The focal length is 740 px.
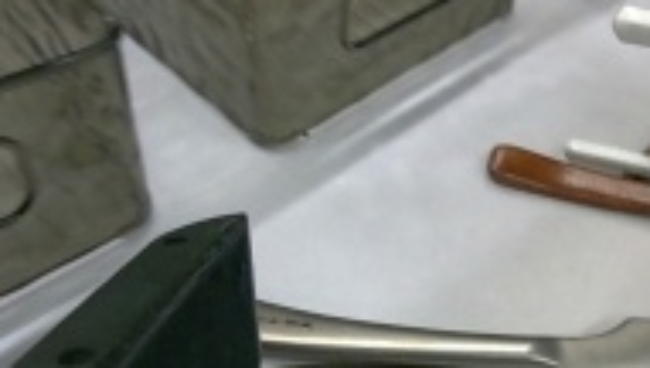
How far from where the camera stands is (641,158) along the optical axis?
28.0 cm

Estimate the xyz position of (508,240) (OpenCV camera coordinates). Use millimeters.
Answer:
(66, 20, 259)

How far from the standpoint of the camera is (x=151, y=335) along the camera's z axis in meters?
0.07

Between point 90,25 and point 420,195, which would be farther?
point 420,195

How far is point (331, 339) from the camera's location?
0.23 meters

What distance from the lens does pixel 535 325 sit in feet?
0.78

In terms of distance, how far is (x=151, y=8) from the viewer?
29.3cm

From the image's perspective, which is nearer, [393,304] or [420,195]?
[393,304]

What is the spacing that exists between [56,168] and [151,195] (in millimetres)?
52

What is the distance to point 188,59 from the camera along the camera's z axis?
29.2cm

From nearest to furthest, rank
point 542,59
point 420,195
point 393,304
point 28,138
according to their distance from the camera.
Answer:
point 28,138 < point 393,304 < point 420,195 < point 542,59

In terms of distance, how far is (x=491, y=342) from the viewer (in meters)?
0.22

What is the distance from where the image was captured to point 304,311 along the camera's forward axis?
0.23m

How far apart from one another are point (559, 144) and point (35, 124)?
7.39 inches

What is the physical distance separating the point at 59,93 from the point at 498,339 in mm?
139

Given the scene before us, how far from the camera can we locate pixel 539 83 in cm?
31.4

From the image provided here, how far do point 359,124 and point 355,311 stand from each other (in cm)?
8.5

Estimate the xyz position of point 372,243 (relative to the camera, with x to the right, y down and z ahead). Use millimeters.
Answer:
(17, 21, 258)

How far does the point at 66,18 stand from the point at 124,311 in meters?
0.18

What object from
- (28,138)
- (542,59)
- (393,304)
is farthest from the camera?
(542,59)

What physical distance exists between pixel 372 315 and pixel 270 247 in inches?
1.67

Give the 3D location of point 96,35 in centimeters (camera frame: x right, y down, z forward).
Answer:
(-6.1, -4.1, 22.1)

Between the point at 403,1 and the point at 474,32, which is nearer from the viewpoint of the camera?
the point at 403,1
